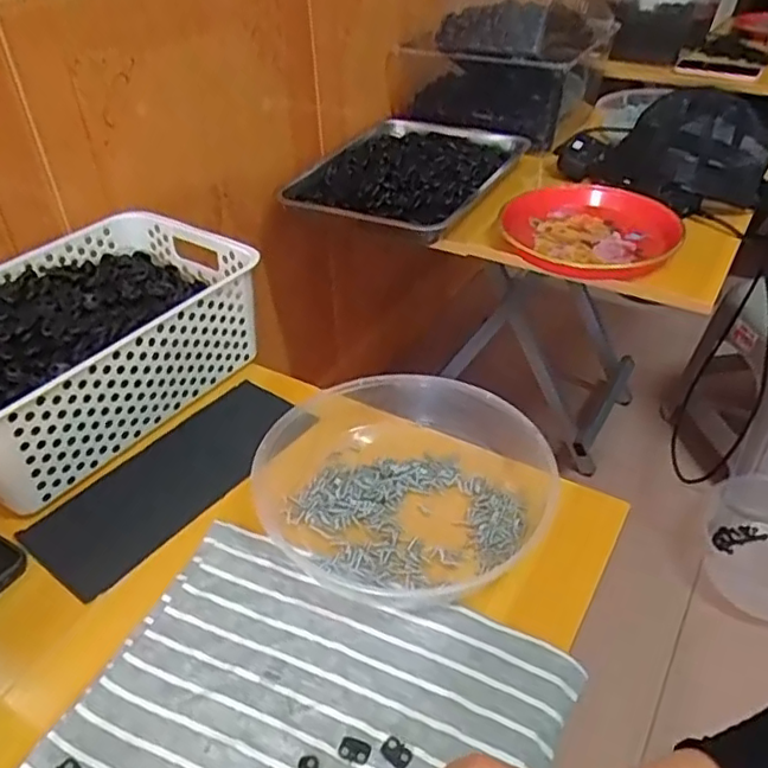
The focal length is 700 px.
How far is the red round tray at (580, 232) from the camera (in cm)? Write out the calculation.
Opposite edges: (501, 231), (684, 231)
Real size ≈ 23.4 cm
Apparent size = 684 - 501 = 183 px
Depth = focal length × real size / apparent size = 700 × 23.4 / 183 = 89.5 cm
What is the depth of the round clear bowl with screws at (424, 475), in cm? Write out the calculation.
Opposite edges: (251, 485), (559, 485)
Real size ≈ 24.5 cm
Apparent size = 559 - 251 = 308 px
Depth = focal length × real size / apparent size = 700 × 24.5 / 308 = 55.7 cm
